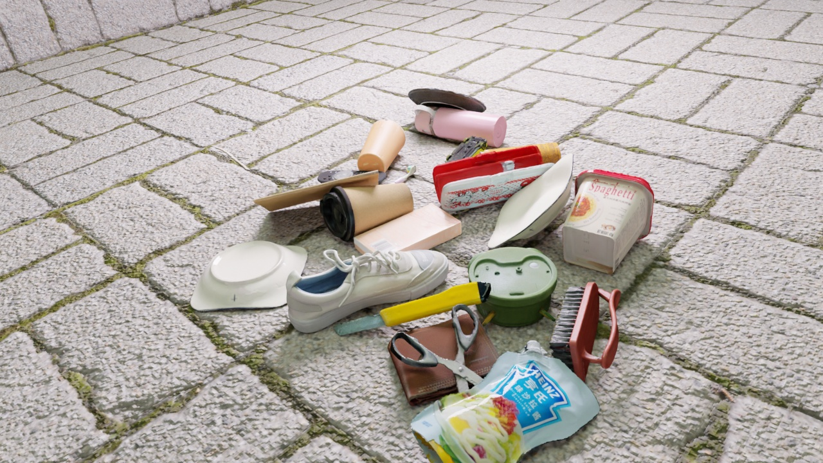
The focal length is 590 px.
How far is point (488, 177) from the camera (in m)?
0.967
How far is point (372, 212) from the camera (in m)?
0.943
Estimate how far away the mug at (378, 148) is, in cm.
119.1
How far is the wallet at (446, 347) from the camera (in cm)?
71.6
